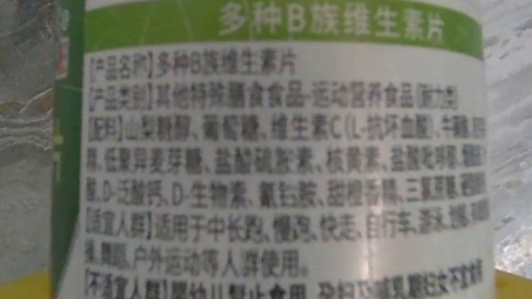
Operator: Does pointing the jaws straight at the bottle at x=272, y=228 require an upward or a downward shift in the gripper camera image? Format: JSON
Robot: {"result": "up"}
Operator: distance camera the bottle at x=272, y=228
(in millimetres) Format: JSON
Robot: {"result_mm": 42}
